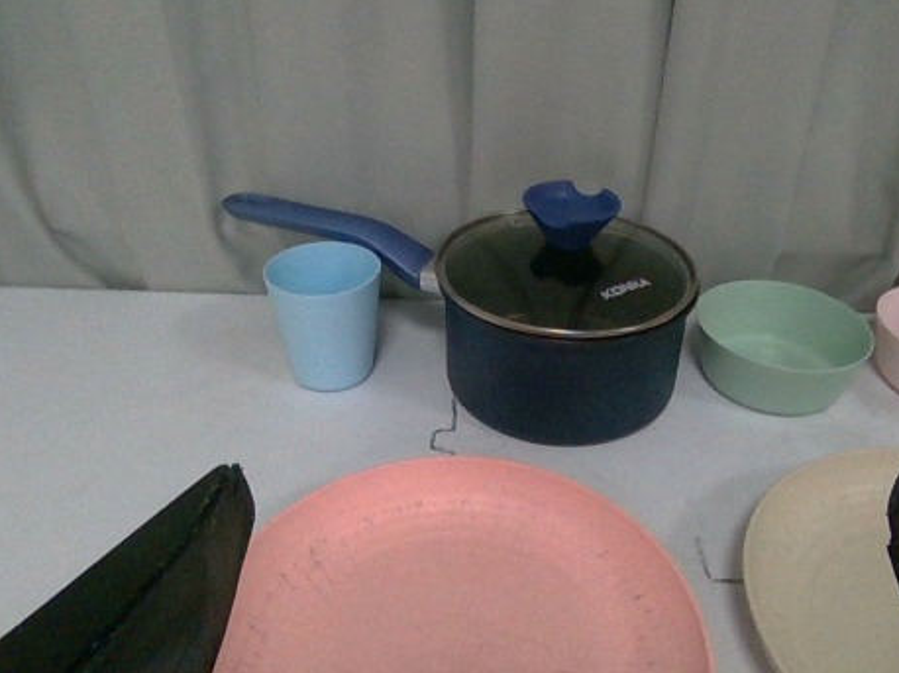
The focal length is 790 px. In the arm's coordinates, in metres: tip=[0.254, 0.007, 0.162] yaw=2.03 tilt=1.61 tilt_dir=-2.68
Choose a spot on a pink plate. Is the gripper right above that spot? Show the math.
Pink plate: at (454, 630)
Going straight down, the gripper lands: below the picture
Gap right in the picture ~ -0.012 m
Gap up in the picture ~ 0.185 m
Picture right, in the arm's axes = (cos(yaw), sin(yaw)) = (cos(2.03), sin(2.03)) = (-0.443, 0.896)
Picture up, in the arm's axes = (-sin(yaw), cos(yaw)) = (-0.896, -0.443)
Move = gap right * picture right + gap up * picture up = -0.012 * (-0.443, 0.896) + 0.185 * (-0.896, -0.443) = (-0.160, -0.093) m
New position = tip + move = (0.254, 0.007) + (-0.160, -0.093) = (0.094, -0.086) m
Distance to move = sqrt((-0.160)**2 + (-0.093)**2) = 0.185 m
Lined up (within 0.02 m)? 0.185 >= 0.02, so no
